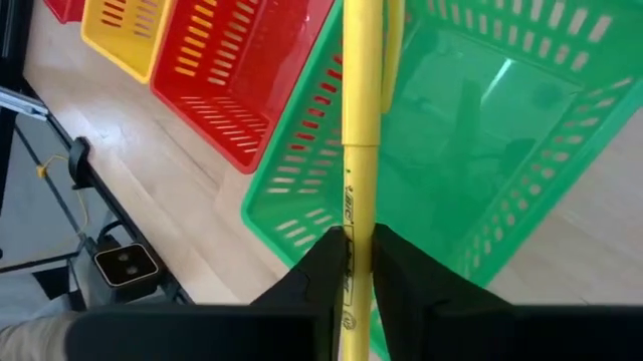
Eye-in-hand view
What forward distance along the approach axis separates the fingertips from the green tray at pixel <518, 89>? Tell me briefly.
6.1 cm more.
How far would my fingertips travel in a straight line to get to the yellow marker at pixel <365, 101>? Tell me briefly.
Looks like 4.7 cm.
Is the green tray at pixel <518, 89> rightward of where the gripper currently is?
yes
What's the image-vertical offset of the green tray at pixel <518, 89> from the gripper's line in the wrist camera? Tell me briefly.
Estimate: 4.3 cm up.
